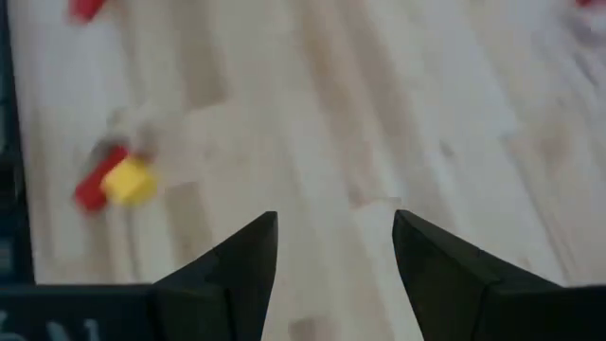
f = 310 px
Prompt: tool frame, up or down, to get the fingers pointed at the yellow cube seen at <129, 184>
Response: Shift down.

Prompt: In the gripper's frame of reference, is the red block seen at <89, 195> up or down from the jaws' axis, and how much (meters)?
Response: It's 0.070 m down.

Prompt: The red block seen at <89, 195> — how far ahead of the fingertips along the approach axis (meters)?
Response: I'd say 0.174 m.

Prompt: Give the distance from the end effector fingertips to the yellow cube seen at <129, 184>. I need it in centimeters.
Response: My estimate: 24.5 cm.

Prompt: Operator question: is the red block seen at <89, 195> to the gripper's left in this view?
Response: yes

